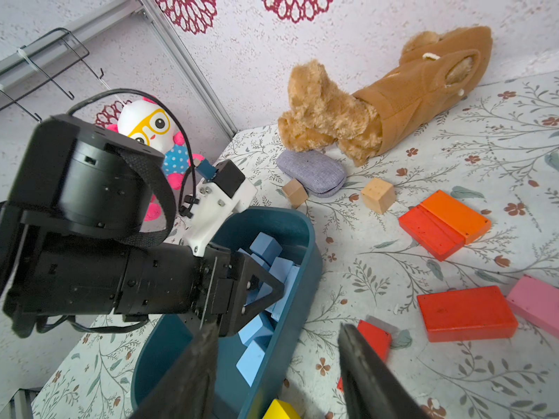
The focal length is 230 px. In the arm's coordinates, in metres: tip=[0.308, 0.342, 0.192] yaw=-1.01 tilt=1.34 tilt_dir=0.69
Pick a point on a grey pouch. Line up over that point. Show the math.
Grey pouch: at (312, 168)
Where the gripper would land: (381, 415)
Error right in the image ≈ -0.008 m
Error up in the image ≈ 0.281 m
Image right, in the arm's axes = (cos(yaw), sin(yaw)) = (cos(-1.01), sin(-1.01)) = (0.532, -0.847)
Image up, in the arm's axes = (-sin(yaw), cos(yaw)) = (0.847, 0.532)
Move = error right × image right + error up × image up = -0.008 × (0.532, -0.847) + 0.281 × (0.847, 0.532) = (0.234, 0.156) m
Target = tip + move = (0.308, 0.342) + (0.234, 0.156) = (0.542, 0.498) m
Distance to move = √(0.234² + 0.156²) = 0.281 m
Already lined up (within 0.02 m)? 0.281 ≥ 0.02, so no
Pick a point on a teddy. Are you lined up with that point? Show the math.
Teddy: at (368, 119)
Where the gripper would land: (381, 415)
Error right in the image ≈ 0.089 m, ignoring height (the point only appears left of the landing spot because of the viewpoint)
Error up in the image ≈ 0.270 m
Image right, in the arm's axes = (cos(yaw), sin(yaw)) = (cos(-1.01), sin(-1.01)) = (0.532, -0.847)
Image up, in the arm's axes = (-sin(yaw), cos(yaw)) = (0.847, 0.532)
Move = error right × image right + error up × image up = 0.089 × (0.532, -0.847) + 0.270 × (0.847, 0.532) = (0.276, 0.068) m
Target = tip + move = (0.308, 0.342) + (0.276, 0.068) = (0.584, 0.410) m
Distance to move = √(0.276² + 0.068²) = 0.284 m
Lined up (within 0.02 m)? 0.284 ≥ 0.02, so no
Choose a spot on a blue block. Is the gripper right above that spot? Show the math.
Blue block: at (249, 362)
Where the gripper would land: (381, 415)
Error right in the image ≈ -0.112 m
Error up in the image ≈ 0.042 m
Image right, in the arm's axes = (cos(yaw), sin(yaw)) = (cos(-1.01), sin(-1.01)) = (0.532, -0.847)
Image up, in the arm's axes = (-sin(yaw), cos(yaw)) = (0.847, 0.532)
Move = error right × image right + error up × image up = -0.112 × (0.532, -0.847) + 0.042 × (0.847, 0.532) = (-0.024, 0.117) m
Target = tip + move = (0.308, 0.342) + (-0.024, 0.117) = (0.284, 0.459) m
Distance to move = √((-0.024)² + 0.117²) = 0.119 m
Lined up (within 0.02 m)? 0.119 ≥ 0.02, so no
